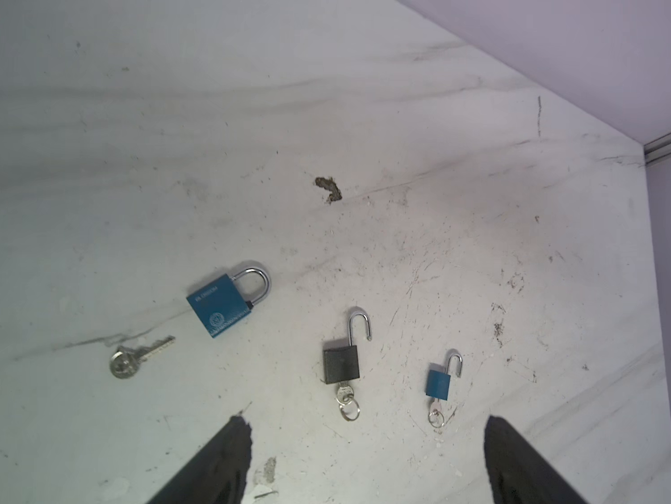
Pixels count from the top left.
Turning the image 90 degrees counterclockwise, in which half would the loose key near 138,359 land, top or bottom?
bottom
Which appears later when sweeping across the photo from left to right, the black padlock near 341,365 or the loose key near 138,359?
the black padlock
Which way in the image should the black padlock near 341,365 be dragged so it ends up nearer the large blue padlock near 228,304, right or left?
left
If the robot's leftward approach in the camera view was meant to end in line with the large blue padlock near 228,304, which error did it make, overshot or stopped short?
stopped short
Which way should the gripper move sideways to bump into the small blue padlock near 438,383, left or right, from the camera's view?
right
